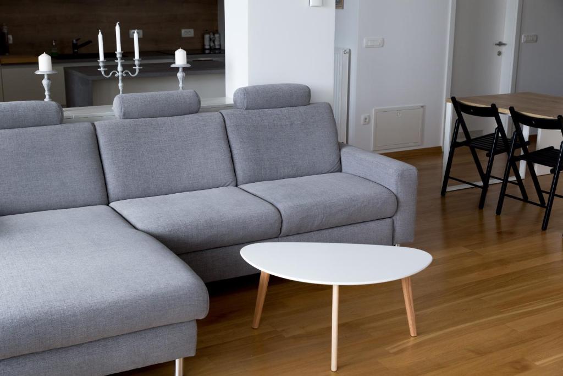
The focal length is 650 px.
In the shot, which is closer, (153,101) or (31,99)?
(153,101)

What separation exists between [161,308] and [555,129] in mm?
2759

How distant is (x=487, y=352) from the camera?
2.61m

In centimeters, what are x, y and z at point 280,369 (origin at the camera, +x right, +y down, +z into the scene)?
(0, 69, 249)

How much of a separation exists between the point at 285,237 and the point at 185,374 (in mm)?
979

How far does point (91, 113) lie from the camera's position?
141 inches

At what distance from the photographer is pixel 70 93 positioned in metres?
5.48

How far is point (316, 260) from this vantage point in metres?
2.56

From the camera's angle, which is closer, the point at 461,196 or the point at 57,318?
the point at 57,318

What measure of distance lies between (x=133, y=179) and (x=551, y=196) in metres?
2.57

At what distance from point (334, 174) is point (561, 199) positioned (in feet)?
6.55

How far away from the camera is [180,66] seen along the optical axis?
3.74 metres

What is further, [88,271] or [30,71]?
[30,71]

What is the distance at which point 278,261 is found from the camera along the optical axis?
2547 mm

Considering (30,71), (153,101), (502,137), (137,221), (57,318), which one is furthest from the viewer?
(30,71)

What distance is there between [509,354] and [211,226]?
138 cm

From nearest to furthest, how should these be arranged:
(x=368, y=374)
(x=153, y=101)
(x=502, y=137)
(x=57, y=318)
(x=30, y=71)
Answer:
(x=57, y=318), (x=368, y=374), (x=153, y=101), (x=502, y=137), (x=30, y=71)

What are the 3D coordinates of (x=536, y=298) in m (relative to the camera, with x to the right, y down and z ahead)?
(1.23, 0.53, 3.12)

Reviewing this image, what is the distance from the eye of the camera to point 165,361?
7.91 ft

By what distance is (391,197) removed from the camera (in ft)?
11.3

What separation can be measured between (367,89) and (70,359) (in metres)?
4.12

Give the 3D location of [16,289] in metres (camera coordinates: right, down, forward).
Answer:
(-0.88, 0.34, 2.16)

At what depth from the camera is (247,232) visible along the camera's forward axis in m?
3.06
